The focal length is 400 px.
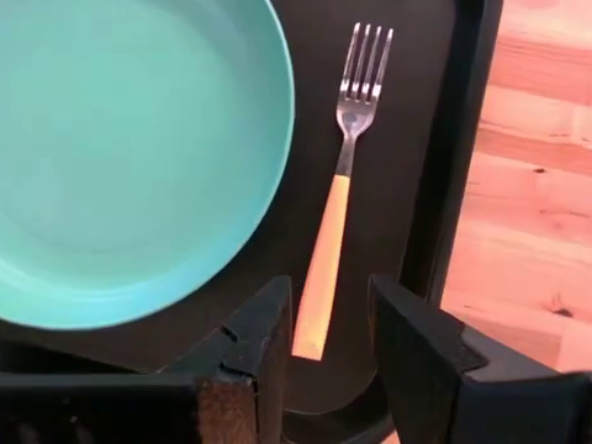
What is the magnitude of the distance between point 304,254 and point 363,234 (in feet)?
0.129

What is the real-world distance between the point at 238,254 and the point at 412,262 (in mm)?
109

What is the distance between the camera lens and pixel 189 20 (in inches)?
10.07

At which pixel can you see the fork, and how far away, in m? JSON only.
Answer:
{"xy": [339, 202], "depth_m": 0.241}

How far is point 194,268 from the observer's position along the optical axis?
0.230 metres

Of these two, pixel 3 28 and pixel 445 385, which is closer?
pixel 445 385

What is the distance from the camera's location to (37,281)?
0.792ft

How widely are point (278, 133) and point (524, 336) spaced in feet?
0.646

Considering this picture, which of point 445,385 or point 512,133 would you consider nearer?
point 445,385

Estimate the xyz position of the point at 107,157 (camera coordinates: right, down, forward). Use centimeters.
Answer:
(-12.1, -4.2, 25.6)

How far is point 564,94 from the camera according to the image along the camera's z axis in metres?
0.255

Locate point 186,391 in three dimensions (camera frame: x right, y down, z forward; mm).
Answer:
(-9, 15, 34)

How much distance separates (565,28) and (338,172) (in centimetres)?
17.6

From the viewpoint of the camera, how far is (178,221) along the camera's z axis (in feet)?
0.819

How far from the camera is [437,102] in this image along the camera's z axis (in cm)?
25.4

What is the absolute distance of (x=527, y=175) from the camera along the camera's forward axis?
0.253 metres

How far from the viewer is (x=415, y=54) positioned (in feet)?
0.841

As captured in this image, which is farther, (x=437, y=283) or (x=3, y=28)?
(x=3, y=28)
